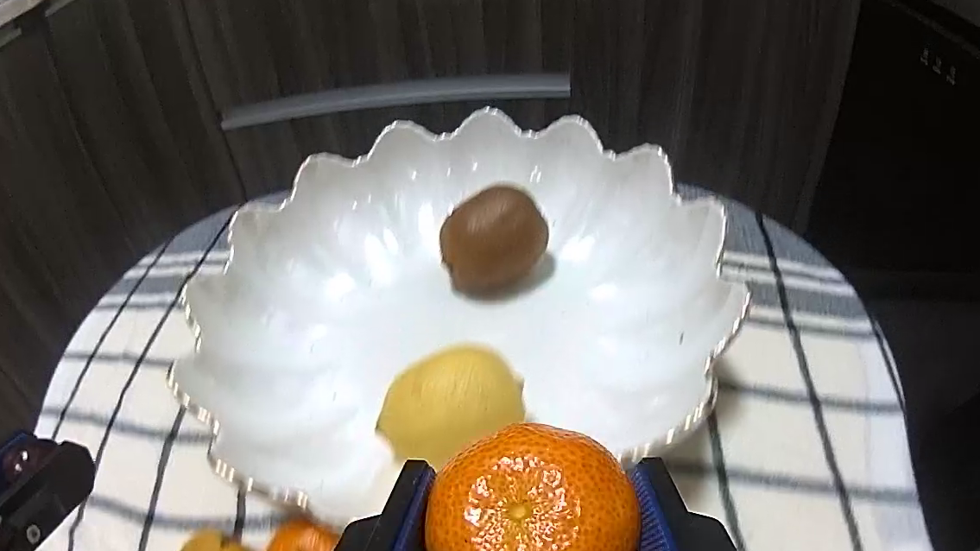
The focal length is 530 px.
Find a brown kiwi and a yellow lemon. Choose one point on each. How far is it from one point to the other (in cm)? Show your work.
Brown kiwi: pixel (494, 250), depth: about 29.0 cm
Yellow lemon: pixel (451, 399), depth: about 20.7 cm
Difference in the image plane: about 7.2 cm
Depth difference = 29.0 - 20.7 = 8.3 cm
Total distance = sqrt(difference in the image plane^2 + depth difference^2) = sqrt(7.2^2 + 8.3^2) = 11.0 cm
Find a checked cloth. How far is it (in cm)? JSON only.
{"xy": [800, 429], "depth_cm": 24.9}
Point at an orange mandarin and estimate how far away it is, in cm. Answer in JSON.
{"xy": [533, 528], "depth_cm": 9.3}
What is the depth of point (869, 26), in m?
0.51
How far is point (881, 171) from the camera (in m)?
0.56
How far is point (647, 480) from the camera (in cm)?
10.4
